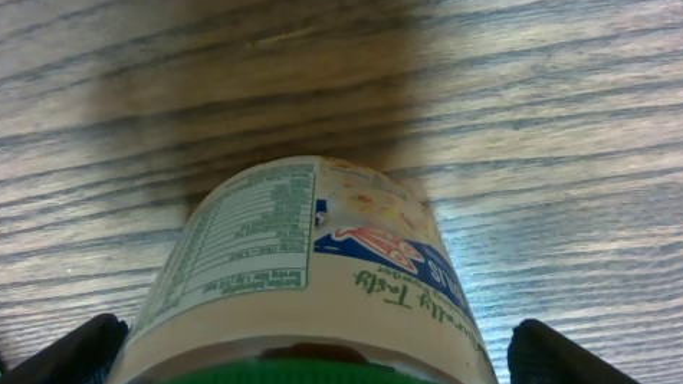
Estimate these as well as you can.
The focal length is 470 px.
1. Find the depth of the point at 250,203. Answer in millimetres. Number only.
91
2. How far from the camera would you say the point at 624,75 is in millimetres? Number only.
103
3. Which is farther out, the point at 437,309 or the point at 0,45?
point at 0,45
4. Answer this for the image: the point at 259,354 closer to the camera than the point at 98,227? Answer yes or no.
Yes
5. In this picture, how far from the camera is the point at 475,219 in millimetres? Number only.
120
